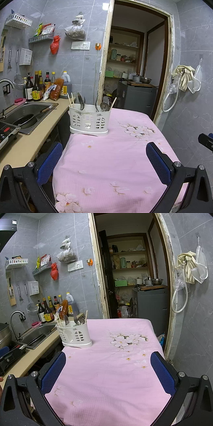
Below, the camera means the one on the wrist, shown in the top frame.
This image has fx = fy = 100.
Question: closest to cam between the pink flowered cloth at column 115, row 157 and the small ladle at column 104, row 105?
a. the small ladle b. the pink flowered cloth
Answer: b. the pink flowered cloth

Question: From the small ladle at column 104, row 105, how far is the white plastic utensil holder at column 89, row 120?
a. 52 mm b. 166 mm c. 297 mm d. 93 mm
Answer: d. 93 mm

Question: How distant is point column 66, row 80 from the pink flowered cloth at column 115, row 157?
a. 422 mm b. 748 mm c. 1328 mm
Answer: b. 748 mm

